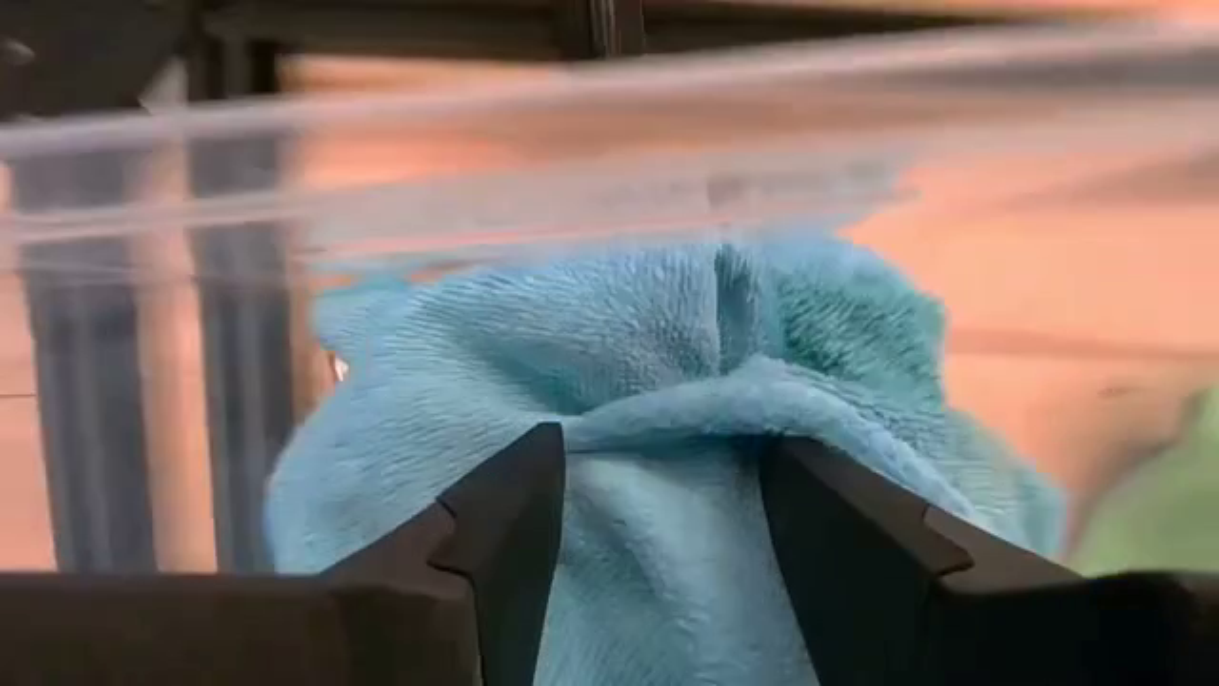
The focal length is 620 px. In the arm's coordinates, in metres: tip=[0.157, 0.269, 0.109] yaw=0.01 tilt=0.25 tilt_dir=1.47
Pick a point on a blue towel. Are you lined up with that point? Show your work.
Blue towel: at (688, 345)
Where the gripper would land: (669, 453)
Error right in the picture ≈ 0.005 m
Error up in the picture ≈ 0.019 m
Picture right, in the arm's axes = (cos(yaw), sin(yaw)) = (cos(0.01), sin(0.01)) = (1.000, 0.010)
Picture up, in the arm's axes = (-sin(yaw), cos(yaw)) = (-0.010, 1.000)
Move = error right * picture right + error up * picture up = 0.005 * (1.000, 0.010) + 0.019 * (-0.010, 1.000) = (0.005, 0.019) m
Target = tip + move = (0.157, 0.269) + (0.005, 0.019) = (0.162, 0.288) m
Length of the move = sqrt(0.005^2 + 0.019^2) = 0.01965 m
Lined up (within 0.02 m)? 0.01965 < 0.02, so yes
